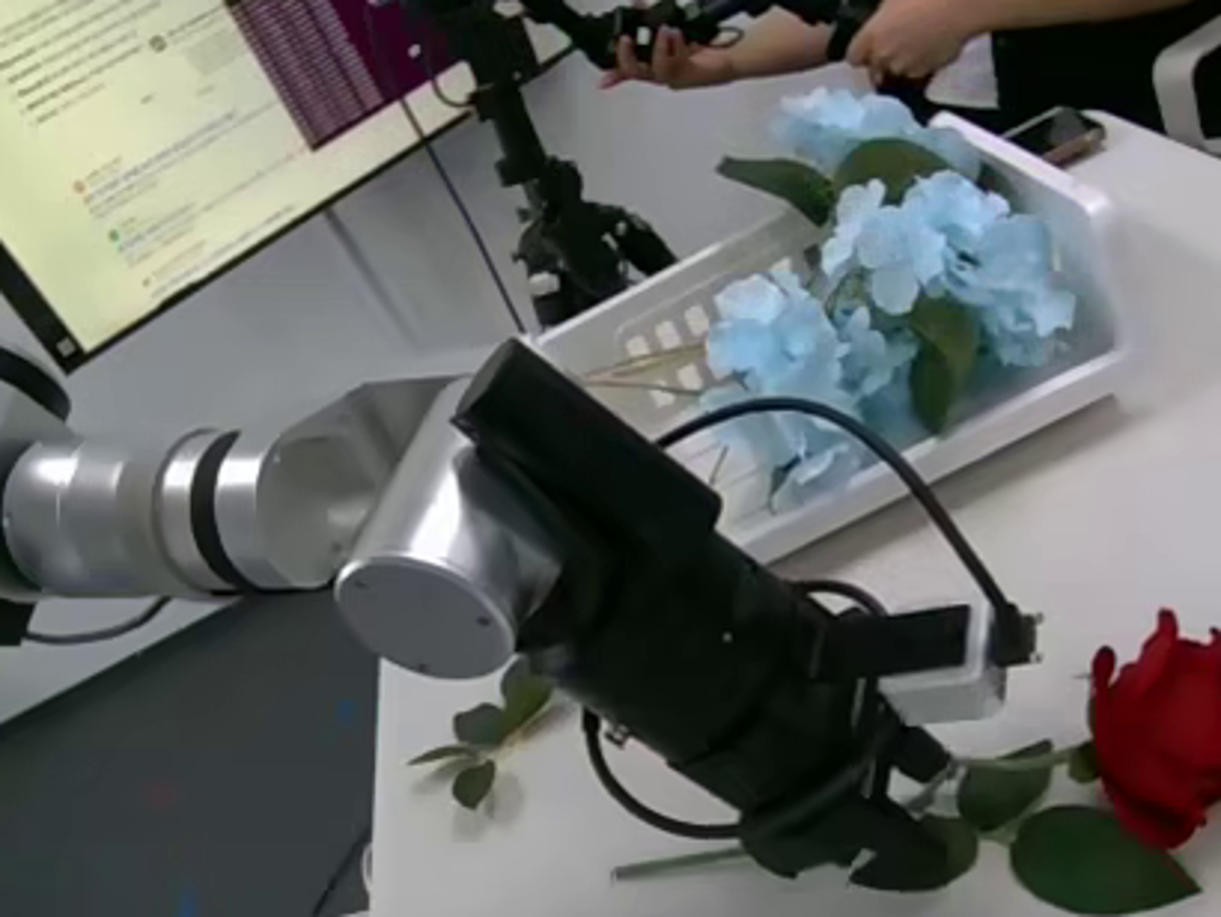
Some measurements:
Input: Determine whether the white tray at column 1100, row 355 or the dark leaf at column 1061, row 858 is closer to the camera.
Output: The dark leaf
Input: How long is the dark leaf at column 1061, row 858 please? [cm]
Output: ~6.4 centimetres
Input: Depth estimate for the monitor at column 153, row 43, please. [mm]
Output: ~1800 millimetres
